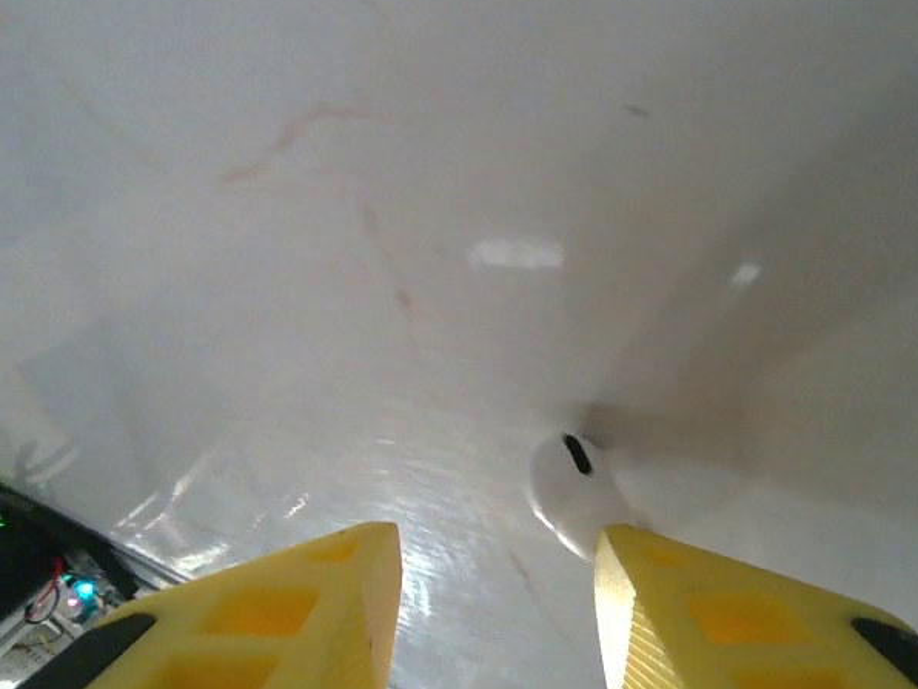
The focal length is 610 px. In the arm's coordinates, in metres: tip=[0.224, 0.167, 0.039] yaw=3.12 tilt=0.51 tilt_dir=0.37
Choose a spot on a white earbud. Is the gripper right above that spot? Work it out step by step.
White earbud: pixel (576, 500)
Spot straight below the gripper: (558, 448)
Error right in the image ≈ 0.006 m
Error up in the image ≈ -0.007 m
Image right, in the arm's axes = (cos(yaw), sin(yaw)) = (cos(3.12), sin(3.12)) = (-1.000, 0.022)
Image up, in the arm's axes = (-sin(yaw), cos(yaw)) = (-0.022, -1.000)
Move = error right * image right + error up * image up = 0.006 * (-1.000, 0.022) + (-0.007) * (-0.022, -1.000) = (-0.006, 0.007) m
Goal = tip + move = (0.224, 0.167) + (-0.006, 0.007) = (0.218, 0.174) m
Length of the move = sqrt((-0.006)^2 + 0.007^2) = 0.009 m
Lined up (within 0.02 m)? 0.009 < 0.02, so yes
